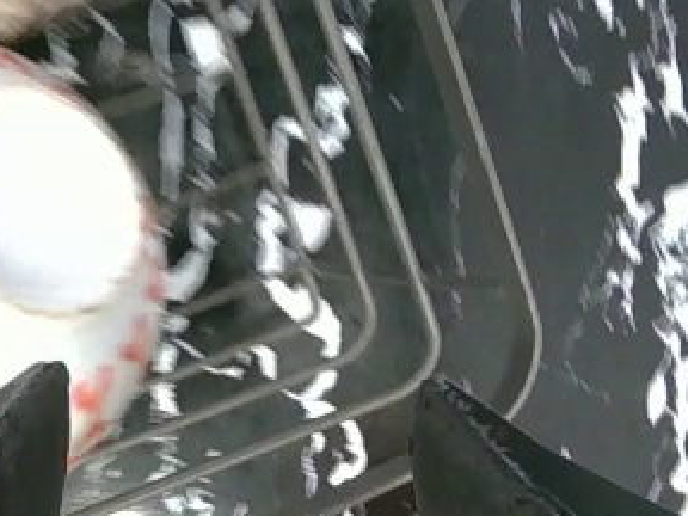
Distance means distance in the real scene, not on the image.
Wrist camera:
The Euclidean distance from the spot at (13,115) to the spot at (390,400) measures 17.1 cm.
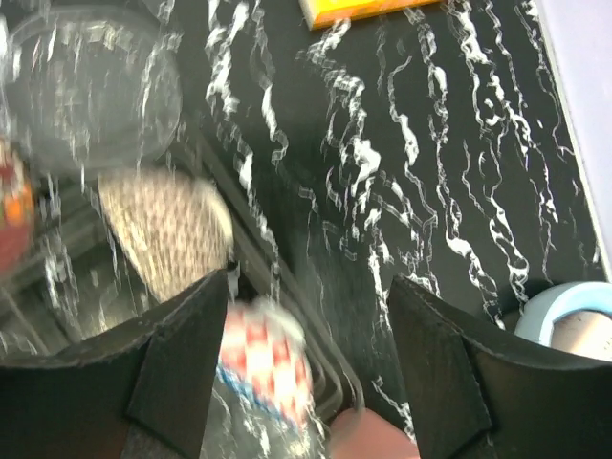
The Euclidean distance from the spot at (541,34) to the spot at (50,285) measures 59.7 cm.
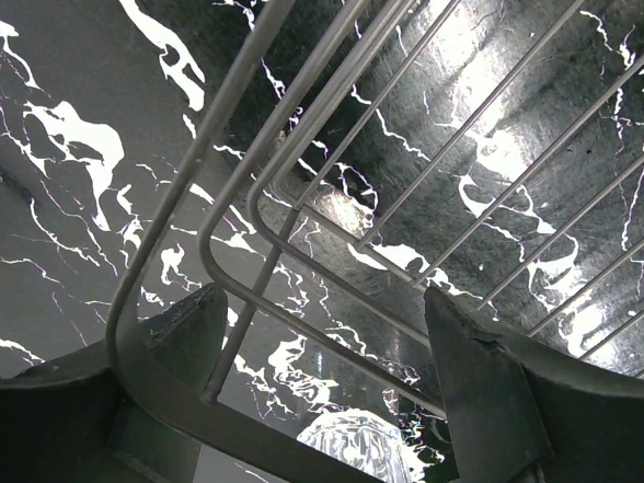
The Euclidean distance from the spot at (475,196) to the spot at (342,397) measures 13.6 cm.
